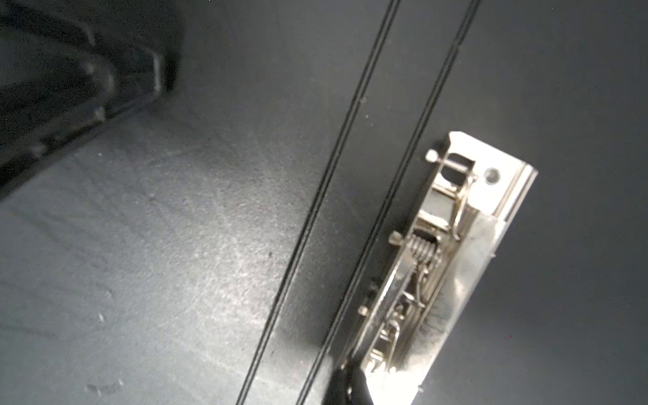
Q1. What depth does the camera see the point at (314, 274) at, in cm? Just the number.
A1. 9.8

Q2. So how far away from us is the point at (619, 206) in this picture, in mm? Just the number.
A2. 85

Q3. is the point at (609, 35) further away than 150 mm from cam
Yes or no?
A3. no

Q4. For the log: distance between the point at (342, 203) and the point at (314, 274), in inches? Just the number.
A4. 0.9

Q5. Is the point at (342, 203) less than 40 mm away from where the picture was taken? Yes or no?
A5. no

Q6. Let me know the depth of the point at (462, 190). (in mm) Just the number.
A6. 86

